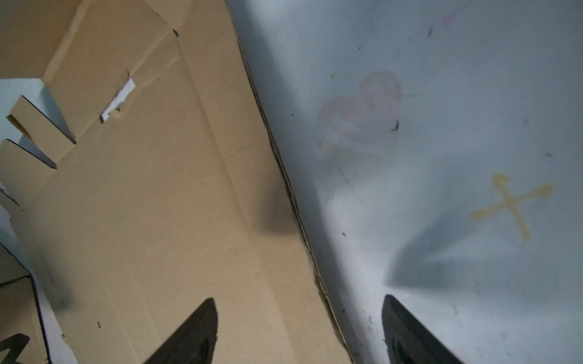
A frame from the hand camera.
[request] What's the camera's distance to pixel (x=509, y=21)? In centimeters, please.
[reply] 7.3 cm
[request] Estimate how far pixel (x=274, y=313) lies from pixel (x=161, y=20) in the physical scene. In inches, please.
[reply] 7.7 in
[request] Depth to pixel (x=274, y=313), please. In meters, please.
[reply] 0.142 m
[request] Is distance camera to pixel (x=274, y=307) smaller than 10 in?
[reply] yes
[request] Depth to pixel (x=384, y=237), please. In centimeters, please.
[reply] 10.3 cm
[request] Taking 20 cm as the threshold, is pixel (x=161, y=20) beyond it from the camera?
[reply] no
